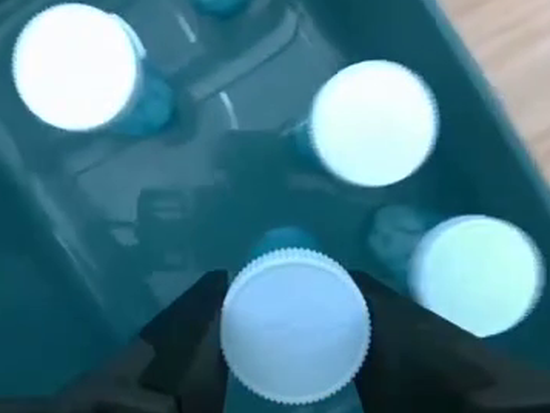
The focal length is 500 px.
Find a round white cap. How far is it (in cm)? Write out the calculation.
Position in the image: (295, 312)
Edges: (295, 248), (295, 402)
Size in the image = 402 − 248 = 154 px
Real size ≈ 2.6 cm
Distance from the camera = focal length × real size ÷ size in the image = 500 × 2.6 ÷ 154 = 8.4 cm
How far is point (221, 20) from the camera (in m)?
0.162
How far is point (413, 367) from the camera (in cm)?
7.1
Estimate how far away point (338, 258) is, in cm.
17.0
